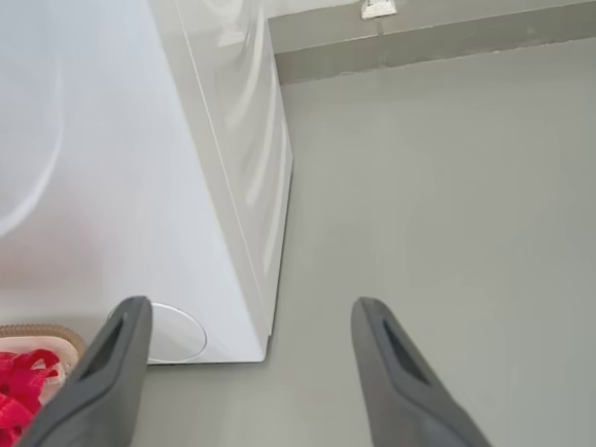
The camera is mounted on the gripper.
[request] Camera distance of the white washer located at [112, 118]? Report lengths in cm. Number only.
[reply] 35.6
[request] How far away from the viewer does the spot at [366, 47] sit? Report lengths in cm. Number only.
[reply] 109.7
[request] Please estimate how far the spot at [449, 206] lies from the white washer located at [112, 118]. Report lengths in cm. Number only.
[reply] 50.7
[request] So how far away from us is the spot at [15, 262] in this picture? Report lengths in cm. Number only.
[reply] 45.1
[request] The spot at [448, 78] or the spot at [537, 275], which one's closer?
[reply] spot at [537, 275]
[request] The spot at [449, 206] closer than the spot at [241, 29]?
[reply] no
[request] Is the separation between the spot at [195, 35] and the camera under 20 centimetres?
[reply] no
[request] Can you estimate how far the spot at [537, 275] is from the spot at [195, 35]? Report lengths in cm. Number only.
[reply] 45.9
